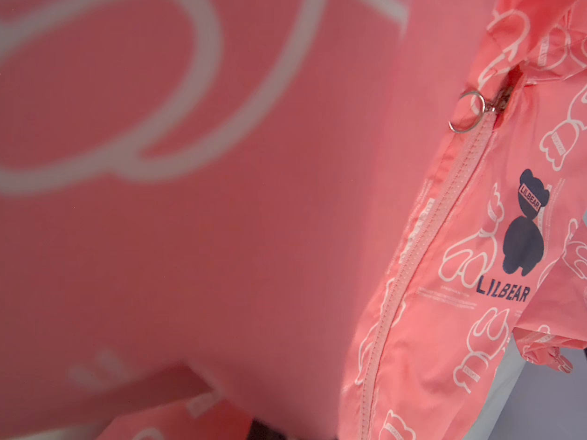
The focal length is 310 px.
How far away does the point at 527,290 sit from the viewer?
25.2 centimetres

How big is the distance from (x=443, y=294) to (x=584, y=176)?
171 millimetres

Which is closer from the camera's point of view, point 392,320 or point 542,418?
point 392,320

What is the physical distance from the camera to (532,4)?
138 mm

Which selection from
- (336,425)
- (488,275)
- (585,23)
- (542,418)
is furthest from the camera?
(542,418)

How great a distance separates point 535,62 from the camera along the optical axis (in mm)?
173

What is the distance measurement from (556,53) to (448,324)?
17.4cm

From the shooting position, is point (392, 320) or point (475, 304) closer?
point (392, 320)

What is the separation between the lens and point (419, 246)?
186mm

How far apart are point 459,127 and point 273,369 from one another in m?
0.149

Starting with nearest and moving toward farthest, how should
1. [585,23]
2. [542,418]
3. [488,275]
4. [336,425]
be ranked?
1. [336,425]
2. [585,23]
3. [488,275]
4. [542,418]

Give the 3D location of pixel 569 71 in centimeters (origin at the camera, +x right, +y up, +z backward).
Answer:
(16.9, 8.5, -18.5)

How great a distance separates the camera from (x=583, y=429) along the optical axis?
0.574 m

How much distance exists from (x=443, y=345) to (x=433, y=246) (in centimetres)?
8.7

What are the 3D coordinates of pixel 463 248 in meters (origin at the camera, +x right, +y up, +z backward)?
(0.111, -0.017, -0.202)

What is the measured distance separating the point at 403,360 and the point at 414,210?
112 mm

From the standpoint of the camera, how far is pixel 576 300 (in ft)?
1.098

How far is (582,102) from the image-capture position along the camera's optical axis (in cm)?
21.7

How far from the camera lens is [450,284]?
0.210m

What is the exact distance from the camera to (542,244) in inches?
9.73

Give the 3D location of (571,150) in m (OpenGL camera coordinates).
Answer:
(0.215, 0.050, -0.236)

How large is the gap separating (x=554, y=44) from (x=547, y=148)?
80mm

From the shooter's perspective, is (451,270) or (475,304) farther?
(475,304)
